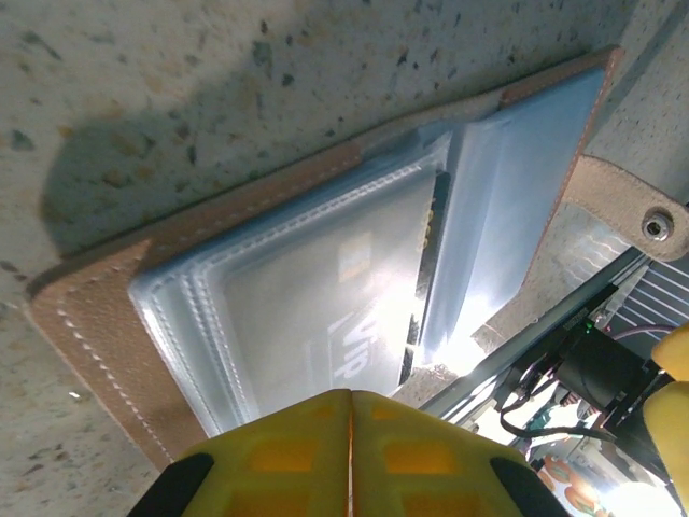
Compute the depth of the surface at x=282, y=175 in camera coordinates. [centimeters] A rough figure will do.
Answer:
7 cm
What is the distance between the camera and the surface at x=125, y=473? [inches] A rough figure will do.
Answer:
4 in
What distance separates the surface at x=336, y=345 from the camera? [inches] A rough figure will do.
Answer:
4 in
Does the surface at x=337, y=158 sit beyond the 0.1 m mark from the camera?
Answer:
nope
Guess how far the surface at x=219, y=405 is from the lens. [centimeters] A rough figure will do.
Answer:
9 cm
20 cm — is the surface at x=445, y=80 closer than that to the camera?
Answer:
yep
